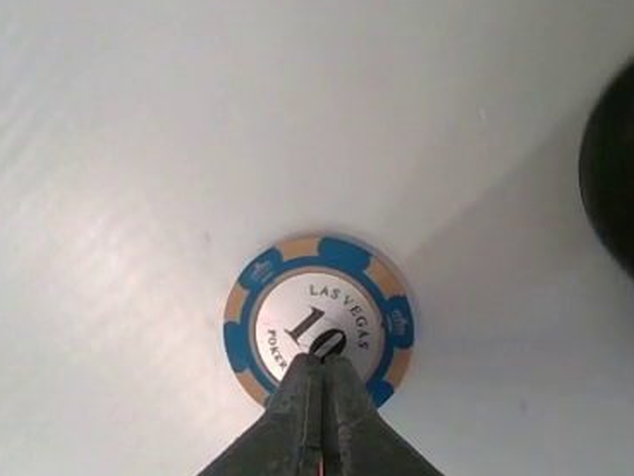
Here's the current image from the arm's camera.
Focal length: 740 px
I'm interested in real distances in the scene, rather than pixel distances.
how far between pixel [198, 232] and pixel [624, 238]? 3.3 in
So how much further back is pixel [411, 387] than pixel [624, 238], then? 1.0 in
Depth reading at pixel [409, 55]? 5.7 in
